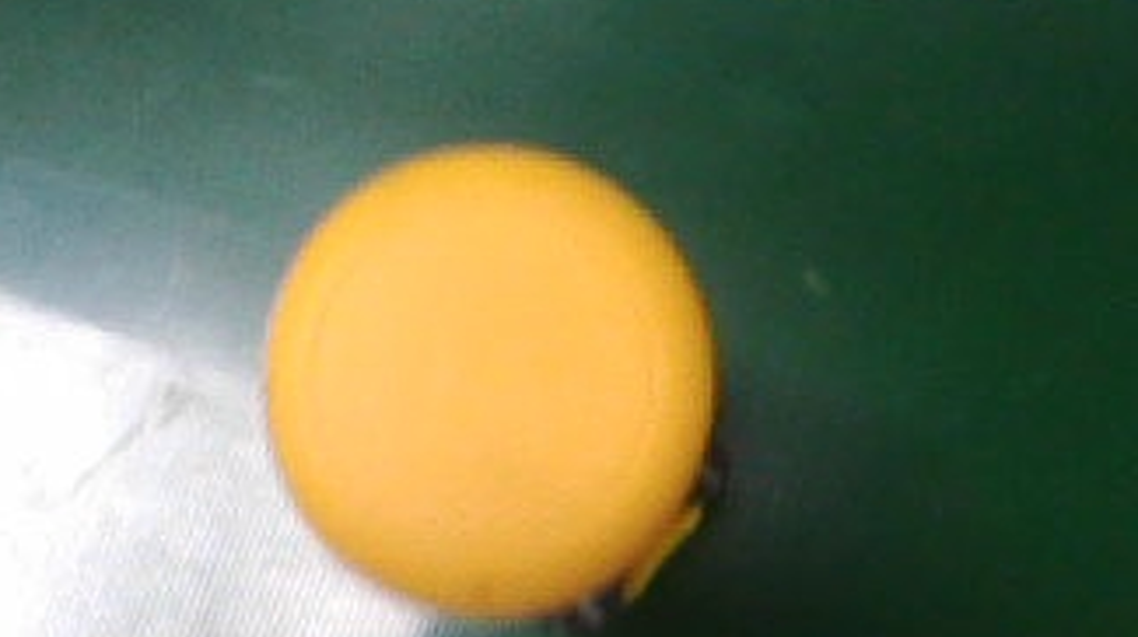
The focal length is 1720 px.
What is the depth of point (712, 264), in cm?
21.6
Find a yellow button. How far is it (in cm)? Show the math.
Position in the image: (488, 341)
Endpoints: (491, 145), (491, 617)
Span in pixels = 617 - 145 = 472 px
Real span ≈ 3.7 cm
Depth = focal length × real span / span in pixels = 1720 × 3.7 / 472 = 13.5 cm
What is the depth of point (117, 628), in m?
0.22
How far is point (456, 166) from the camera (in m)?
0.14
